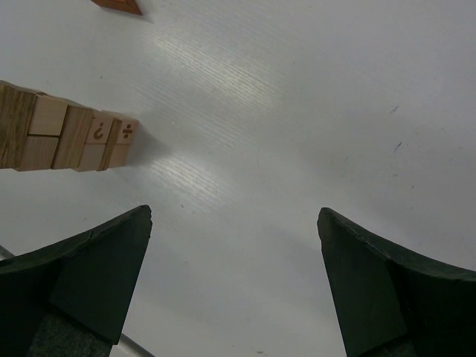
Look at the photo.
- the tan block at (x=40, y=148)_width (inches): 1
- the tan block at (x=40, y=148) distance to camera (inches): 9
